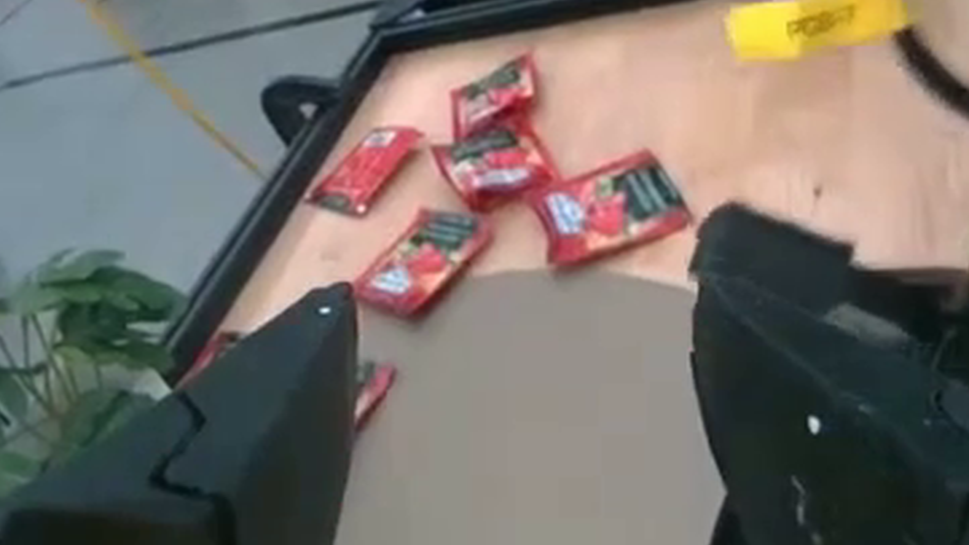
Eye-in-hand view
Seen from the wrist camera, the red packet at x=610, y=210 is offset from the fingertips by 8 centimetres to the right.
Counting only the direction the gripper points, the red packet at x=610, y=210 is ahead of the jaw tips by 31 centimetres.
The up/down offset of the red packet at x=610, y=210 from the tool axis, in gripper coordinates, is 13 centimetres down.
